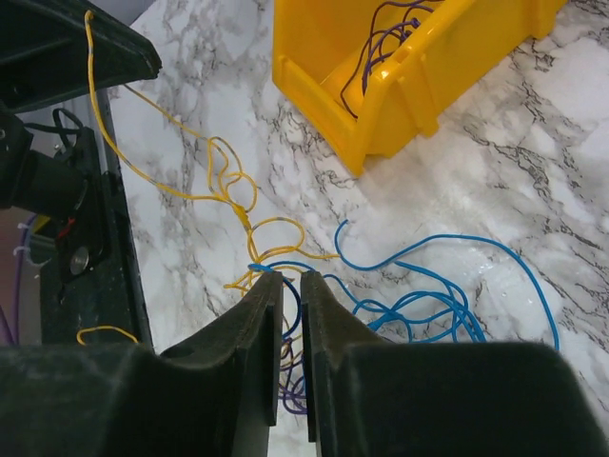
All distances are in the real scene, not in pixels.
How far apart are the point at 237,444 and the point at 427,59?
19.7 centimetres

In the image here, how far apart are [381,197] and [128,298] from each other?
0.249 metres

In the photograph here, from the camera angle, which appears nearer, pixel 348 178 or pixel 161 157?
pixel 348 178

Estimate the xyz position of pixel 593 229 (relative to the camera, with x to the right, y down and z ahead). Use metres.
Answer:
(0.148, 0.000, 0.191)

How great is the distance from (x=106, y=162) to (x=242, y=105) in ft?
0.654

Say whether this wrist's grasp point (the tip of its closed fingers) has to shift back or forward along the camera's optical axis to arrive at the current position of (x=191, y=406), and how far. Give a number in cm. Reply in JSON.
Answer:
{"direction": "back", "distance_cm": 10.1}

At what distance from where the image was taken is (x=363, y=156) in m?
0.226

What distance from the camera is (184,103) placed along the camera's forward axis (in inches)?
15.51

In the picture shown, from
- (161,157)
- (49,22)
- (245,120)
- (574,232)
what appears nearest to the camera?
(49,22)

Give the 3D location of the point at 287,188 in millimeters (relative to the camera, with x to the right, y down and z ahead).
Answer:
(-15, -33, 294)

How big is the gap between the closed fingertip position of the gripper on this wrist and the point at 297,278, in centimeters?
11.6

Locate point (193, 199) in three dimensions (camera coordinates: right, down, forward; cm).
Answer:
(-10.3, -2.8, 33.8)

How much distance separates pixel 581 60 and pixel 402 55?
0.121 metres

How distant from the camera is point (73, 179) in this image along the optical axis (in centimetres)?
40.3

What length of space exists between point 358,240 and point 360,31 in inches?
6.54

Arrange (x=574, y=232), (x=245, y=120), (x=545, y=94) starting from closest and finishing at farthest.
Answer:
(x=574, y=232) < (x=545, y=94) < (x=245, y=120)

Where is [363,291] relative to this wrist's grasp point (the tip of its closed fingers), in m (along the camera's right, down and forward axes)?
(0.042, 0.020, 0.091)

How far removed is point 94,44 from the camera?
6.77 inches

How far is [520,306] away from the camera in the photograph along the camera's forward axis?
0.646 ft

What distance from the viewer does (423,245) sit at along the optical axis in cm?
23.1

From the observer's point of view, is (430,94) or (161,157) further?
(161,157)

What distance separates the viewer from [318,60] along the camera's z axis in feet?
0.952

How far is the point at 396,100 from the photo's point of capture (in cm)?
20.5

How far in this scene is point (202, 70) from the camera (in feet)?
1.300

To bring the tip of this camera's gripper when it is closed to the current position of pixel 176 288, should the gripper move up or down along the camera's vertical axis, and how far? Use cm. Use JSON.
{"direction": "down", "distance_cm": 2.9}

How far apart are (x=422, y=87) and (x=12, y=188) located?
36.9 centimetres

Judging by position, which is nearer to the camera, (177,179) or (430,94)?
(430,94)
